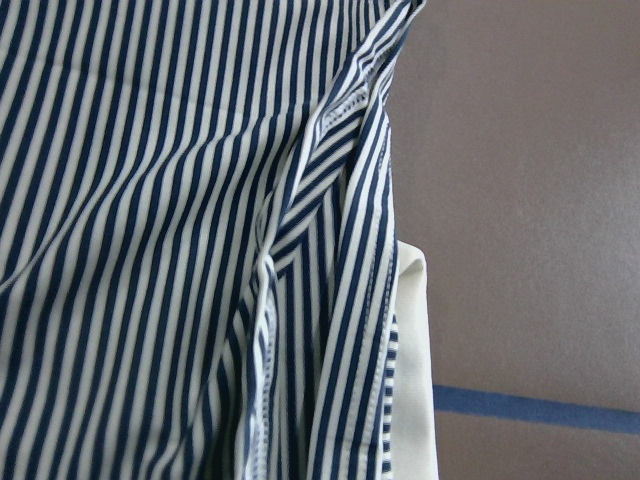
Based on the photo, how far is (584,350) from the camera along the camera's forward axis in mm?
216

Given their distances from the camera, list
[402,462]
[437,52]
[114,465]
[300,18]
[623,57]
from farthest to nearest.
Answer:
[623,57], [437,52], [300,18], [402,462], [114,465]

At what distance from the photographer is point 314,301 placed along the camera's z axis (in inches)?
6.37

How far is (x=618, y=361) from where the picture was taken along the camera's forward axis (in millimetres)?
220

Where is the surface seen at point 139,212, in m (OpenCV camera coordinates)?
(-0.061, -0.009, 0.156)

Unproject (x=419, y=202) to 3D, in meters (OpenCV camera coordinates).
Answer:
(0.045, -0.016, 0.210)

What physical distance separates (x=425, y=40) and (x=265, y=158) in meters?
0.118

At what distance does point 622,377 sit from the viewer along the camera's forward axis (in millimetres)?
219

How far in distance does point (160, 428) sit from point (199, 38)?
0.146 m

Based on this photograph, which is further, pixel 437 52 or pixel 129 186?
pixel 437 52

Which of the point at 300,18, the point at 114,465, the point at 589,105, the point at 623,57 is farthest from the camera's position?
the point at 623,57

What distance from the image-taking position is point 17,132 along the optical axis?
0.159 metres

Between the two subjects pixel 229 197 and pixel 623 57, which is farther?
pixel 623 57

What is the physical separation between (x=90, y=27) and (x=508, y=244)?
0.199m

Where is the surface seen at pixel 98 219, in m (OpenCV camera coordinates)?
(-0.074, -0.006, 0.153)

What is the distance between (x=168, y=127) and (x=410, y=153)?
0.351 feet

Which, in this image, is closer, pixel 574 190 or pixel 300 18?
pixel 300 18

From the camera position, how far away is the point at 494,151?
0.231 meters

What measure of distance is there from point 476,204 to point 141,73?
0.156 meters

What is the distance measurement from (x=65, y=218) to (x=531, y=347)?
196mm

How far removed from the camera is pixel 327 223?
167 mm

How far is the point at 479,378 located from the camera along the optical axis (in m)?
0.196

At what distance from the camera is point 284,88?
190 millimetres
